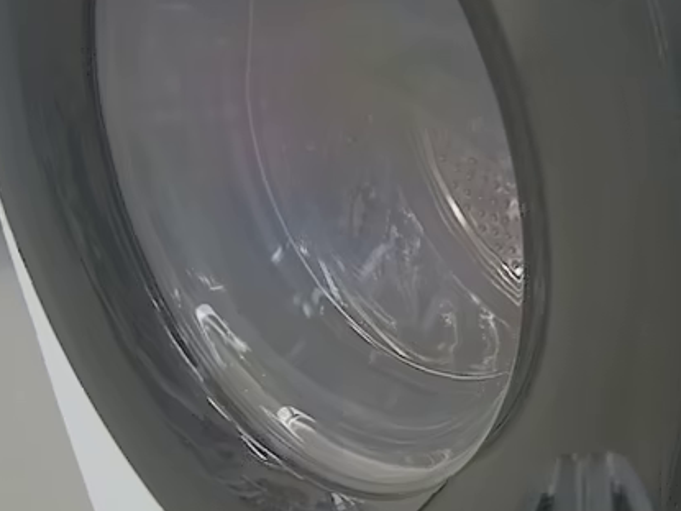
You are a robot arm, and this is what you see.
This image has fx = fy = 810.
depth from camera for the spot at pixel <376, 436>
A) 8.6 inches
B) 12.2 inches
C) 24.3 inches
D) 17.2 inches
D
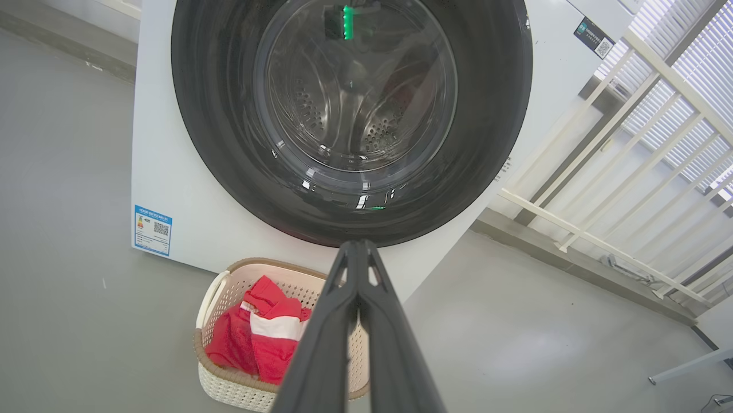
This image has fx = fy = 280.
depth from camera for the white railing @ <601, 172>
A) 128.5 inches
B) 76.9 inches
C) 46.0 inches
C
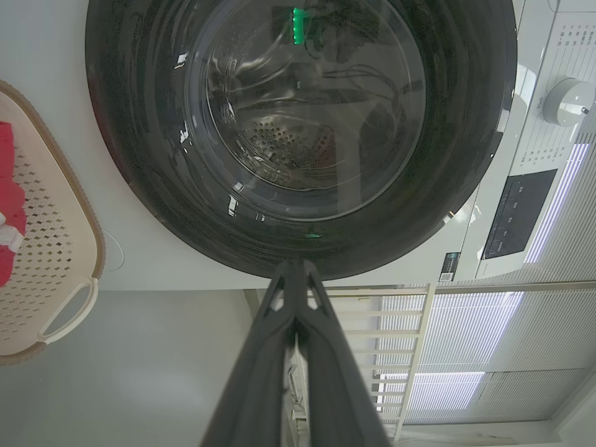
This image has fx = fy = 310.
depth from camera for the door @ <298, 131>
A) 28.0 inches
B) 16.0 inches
B
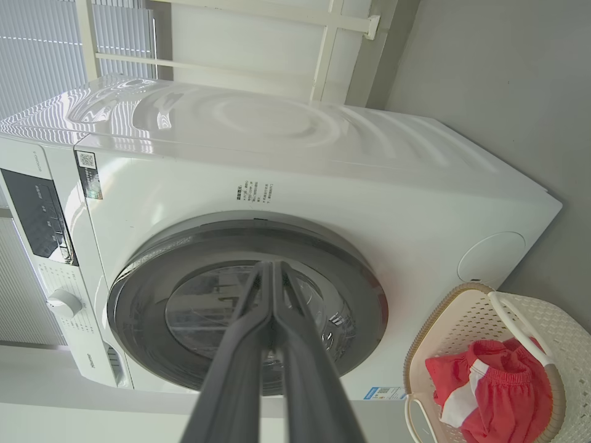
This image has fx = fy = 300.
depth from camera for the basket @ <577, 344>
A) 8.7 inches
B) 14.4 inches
B
